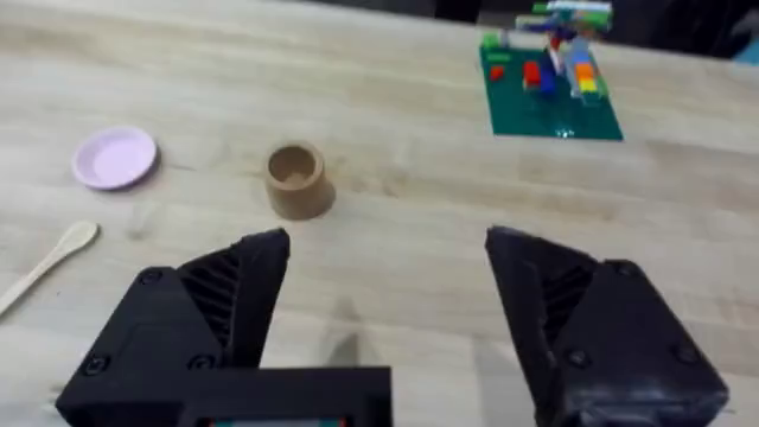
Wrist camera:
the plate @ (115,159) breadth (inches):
3
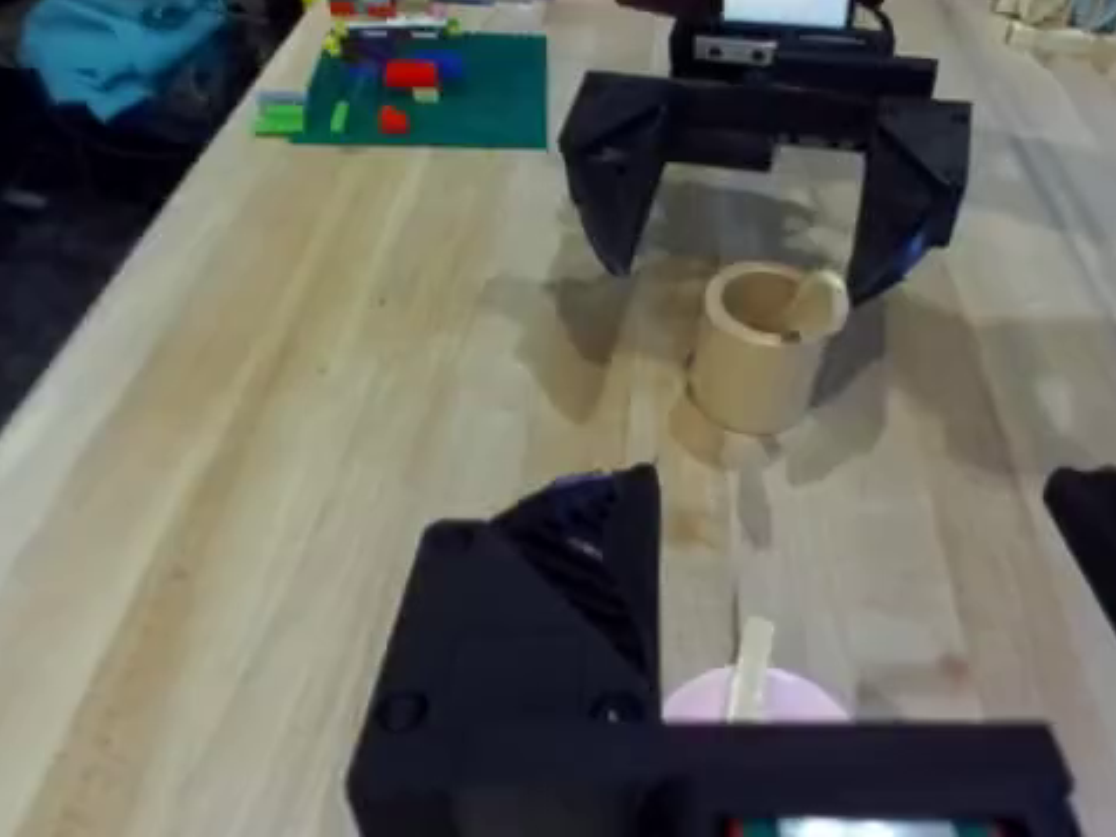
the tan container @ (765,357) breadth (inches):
2
